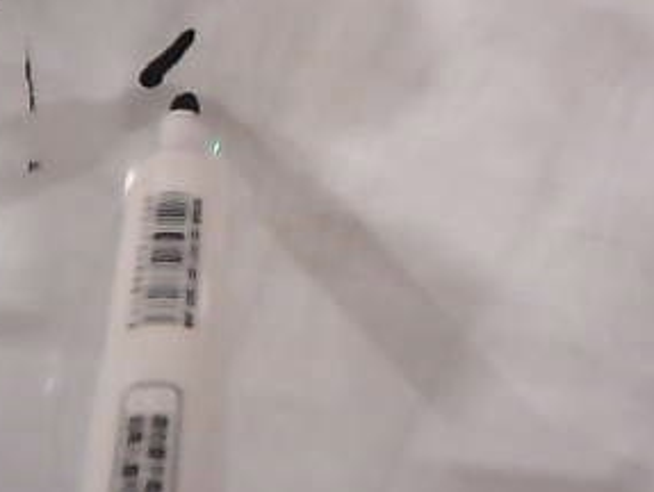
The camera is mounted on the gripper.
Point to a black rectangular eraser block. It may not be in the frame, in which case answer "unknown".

unknown

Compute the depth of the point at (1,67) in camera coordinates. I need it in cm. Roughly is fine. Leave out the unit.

16

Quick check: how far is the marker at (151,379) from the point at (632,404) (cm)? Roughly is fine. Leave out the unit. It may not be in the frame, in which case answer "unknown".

12

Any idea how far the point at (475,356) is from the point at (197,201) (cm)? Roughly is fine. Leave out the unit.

9

